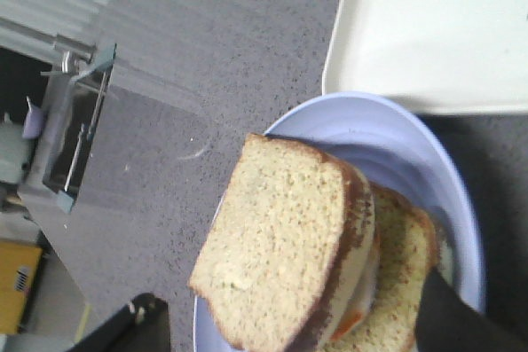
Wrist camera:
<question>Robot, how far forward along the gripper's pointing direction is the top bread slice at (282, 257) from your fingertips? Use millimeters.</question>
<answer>87 millimeters</answer>
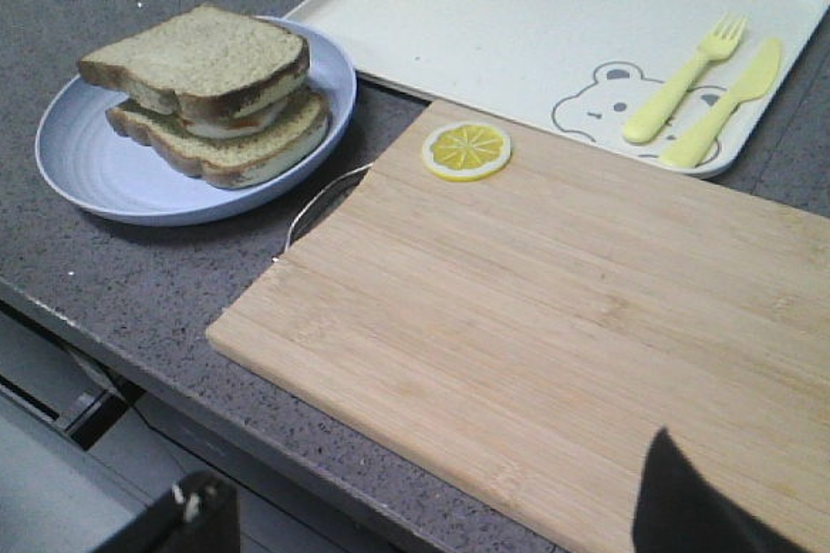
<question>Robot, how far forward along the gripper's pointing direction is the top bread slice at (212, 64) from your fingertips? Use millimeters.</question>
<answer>400 millimeters</answer>
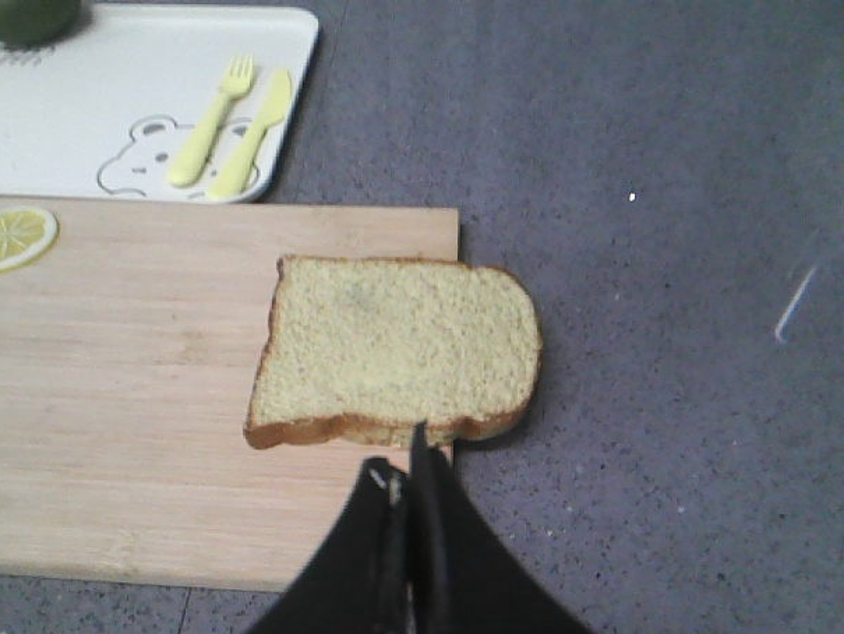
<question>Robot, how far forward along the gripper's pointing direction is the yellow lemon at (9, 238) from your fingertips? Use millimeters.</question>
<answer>318 millimeters</answer>
